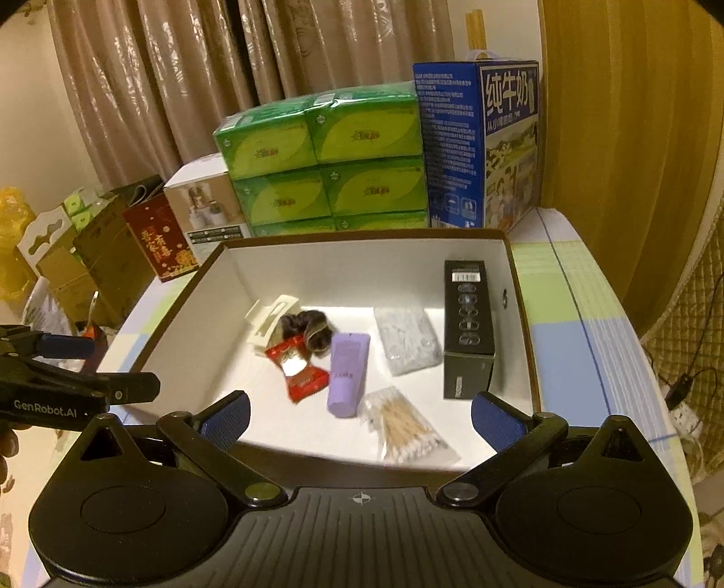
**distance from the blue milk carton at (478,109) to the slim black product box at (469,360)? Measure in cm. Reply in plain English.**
The Euclidean distance from the blue milk carton at (478,109) to the slim black product box at (469,360) measures 25.7 centimeters.

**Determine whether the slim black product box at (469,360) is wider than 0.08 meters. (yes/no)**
No.

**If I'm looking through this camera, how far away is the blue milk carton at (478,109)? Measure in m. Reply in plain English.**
The distance between the lens and the blue milk carton at (478,109) is 0.295 meters.

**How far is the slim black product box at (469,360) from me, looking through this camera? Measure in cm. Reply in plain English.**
The distance from the camera to the slim black product box at (469,360) is 25.2 centimeters.

